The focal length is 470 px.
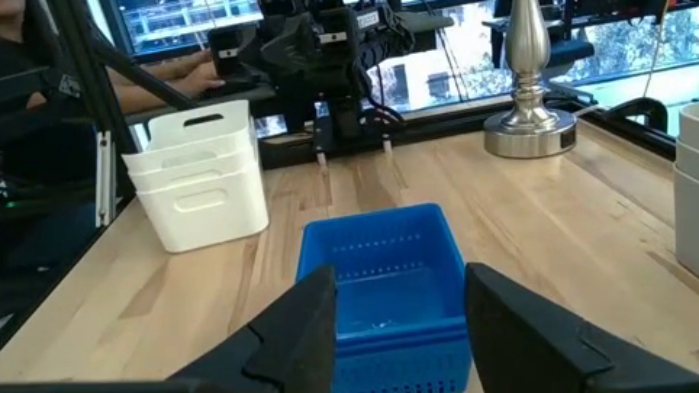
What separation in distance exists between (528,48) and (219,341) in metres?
0.528

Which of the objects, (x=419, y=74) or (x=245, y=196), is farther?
(x=419, y=74)

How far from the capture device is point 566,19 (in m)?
2.457

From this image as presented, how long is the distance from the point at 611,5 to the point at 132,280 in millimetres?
2698

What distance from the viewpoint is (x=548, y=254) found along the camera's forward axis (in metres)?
0.423

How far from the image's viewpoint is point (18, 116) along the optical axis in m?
0.797

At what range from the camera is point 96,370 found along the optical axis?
0.383m

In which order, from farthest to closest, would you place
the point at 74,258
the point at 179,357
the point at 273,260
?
the point at 74,258, the point at 273,260, the point at 179,357

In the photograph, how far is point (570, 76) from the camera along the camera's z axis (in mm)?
3370

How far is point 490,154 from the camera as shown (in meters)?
0.678

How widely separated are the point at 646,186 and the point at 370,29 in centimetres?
41.3

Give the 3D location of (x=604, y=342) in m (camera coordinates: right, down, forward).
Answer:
(0.037, 0.021, 0.067)

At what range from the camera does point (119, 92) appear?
0.732 meters

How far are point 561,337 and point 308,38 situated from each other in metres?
0.541

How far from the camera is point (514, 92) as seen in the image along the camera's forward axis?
0.668 metres

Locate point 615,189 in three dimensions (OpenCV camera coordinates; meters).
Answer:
(0.297, -0.008, 0.515)

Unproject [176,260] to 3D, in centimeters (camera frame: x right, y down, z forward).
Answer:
(-19.8, 7.3, 53.9)

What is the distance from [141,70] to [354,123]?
0.331 meters

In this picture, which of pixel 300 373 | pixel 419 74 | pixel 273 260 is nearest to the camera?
pixel 300 373

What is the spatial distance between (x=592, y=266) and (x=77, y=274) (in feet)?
1.803

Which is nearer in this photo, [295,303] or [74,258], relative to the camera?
[295,303]

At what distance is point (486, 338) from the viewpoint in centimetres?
9.0

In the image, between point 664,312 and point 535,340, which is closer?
point 535,340
